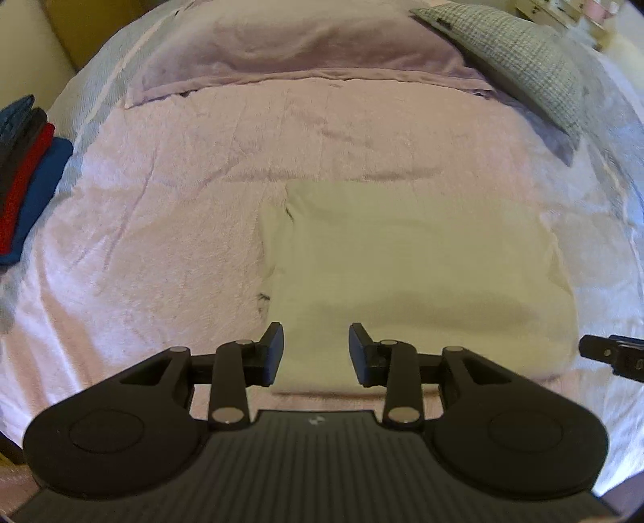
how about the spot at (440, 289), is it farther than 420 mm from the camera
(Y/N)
N
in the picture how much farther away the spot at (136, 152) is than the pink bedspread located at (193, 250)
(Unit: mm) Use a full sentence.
In this image, the spot at (136, 152) is behind the pink bedspread located at (193, 250) by roughly 85 mm.
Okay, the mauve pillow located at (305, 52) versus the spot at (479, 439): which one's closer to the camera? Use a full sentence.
Comparing the mauve pillow located at (305, 52) and the spot at (479, 439), the smaller distance from the camera belongs to the spot at (479, 439).
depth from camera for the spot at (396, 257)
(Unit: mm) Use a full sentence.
The z-distance from the camera to the spot at (396, 257) is 333 mm.
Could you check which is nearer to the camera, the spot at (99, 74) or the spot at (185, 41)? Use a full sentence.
Of the two, the spot at (99, 74) and the spot at (185, 41), the one nearest the camera is the spot at (185, 41).
